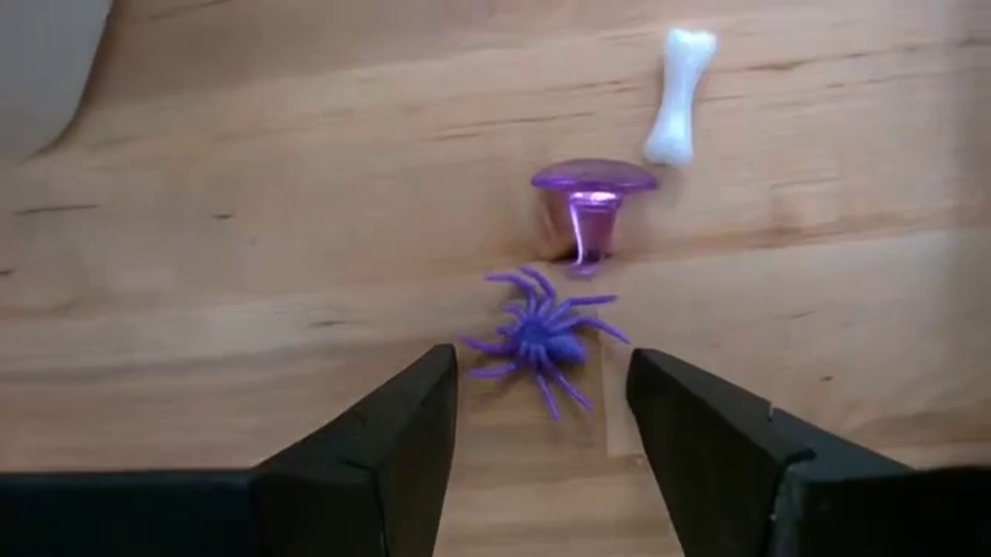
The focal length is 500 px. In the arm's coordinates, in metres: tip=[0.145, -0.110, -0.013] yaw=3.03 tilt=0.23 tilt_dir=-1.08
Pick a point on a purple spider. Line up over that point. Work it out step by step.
Purple spider: pixel (539, 336)
Going straight down, the gripper lands at: (553, 363)
Error right in the picture ≈ -0.004 m
Error up in the picture ≈ 0.007 m
Picture right, in the arm's axes = (cos(yaw), sin(yaw)) = (cos(3.03), sin(3.03)) = (-0.994, 0.111)
Picture up, in the arm's axes = (-sin(yaw), cos(yaw)) = (-0.111, -0.994)
Move = error right × picture right + error up × picture up = -0.004 × (-0.994, 0.111) + 0.007 × (-0.111, -0.994) = (0.003, -0.007) m
Target = tip + move = (0.145, -0.110) + (0.003, -0.007) = (0.148, -0.117) m
Length of the move = √(0.003² + (-0.007)²) = 0.008 m
Lined up already (within 0.02 m)? 0.008 < 0.02, so yes
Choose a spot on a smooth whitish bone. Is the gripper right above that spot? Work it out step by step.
Smooth whitish bone: pixel (680, 95)
Going straight down, the gripper lands at: (553, 363)
Error right in the picture ≈ 0.023 m
Error up in the picture ≈ 0.055 m
Picture right, in the arm's axes = (cos(yaw), sin(yaw)) = (cos(3.03), sin(3.03)) = (-0.994, 0.111)
Picture up, in the arm's axes = (-sin(yaw), cos(yaw)) = (-0.111, -0.994)
Move = error right × picture right + error up × picture up = 0.023 × (-0.994, 0.111) + 0.055 × (-0.111, -0.994) = (-0.029, -0.052) m
Target = tip + move = (0.145, -0.110) + (-0.029, -0.052) = (0.116, -0.162) m
Length of the move = √((-0.029)² + (-0.052)²) = 0.060 m
Lined up (within 0.02 m)? 0.060 ≥ 0.02, so no
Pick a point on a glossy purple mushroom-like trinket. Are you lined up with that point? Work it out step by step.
Glossy purple mushroom-like trinket: pixel (589, 197)
Going straight down, the gripper lands at: (553, 363)
Error right in the picture ≈ 0.006 m
Error up in the picture ≈ 0.036 m
Picture right, in the arm's axes = (cos(yaw), sin(yaw)) = (cos(3.03), sin(3.03)) = (-0.994, 0.111)
Picture up, in the arm's axes = (-sin(yaw), cos(yaw)) = (-0.111, -0.994)
Move = error right × picture right + error up × picture up = 0.006 × (-0.994, 0.111) + 0.036 × (-0.111, -0.994) = (-0.010, -0.035) m
Target = tip + move = (0.145, -0.110) + (-0.010, -0.035) = (0.135, -0.145) m
Length of the move = √((-0.010)² + (-0.035)²) = 0.036 m
Lined up (within 0.02 m)? 0.036 ≥ 0.02, so no
